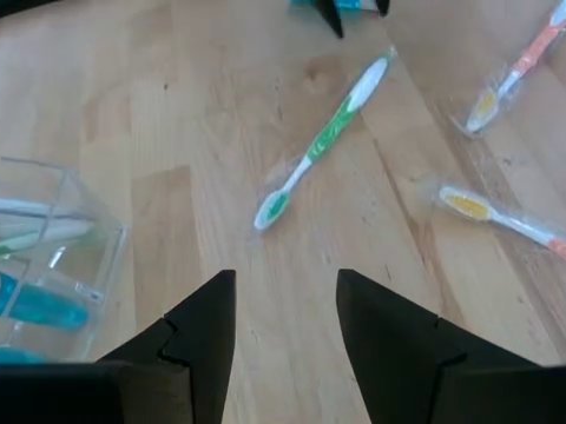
[INFO] closer one (the spot at pixel <39, 33>, the spot at pixel <561, 51>): The spot at pixel <561, 51>.
[INFO] dist the spot at pixel <74, 61> to the spot at pixel <561, 51>: 17 inches.
[INFO] direct distance the spot at pixel <303, 191>–the spot at pixel <283, 339>: 4 inches.
[INFO] viewer distance to the spot at pixel <367, 293>: 4 inches.
[INFO] the spot at pixel <283, 339> depth value: 9 inches.
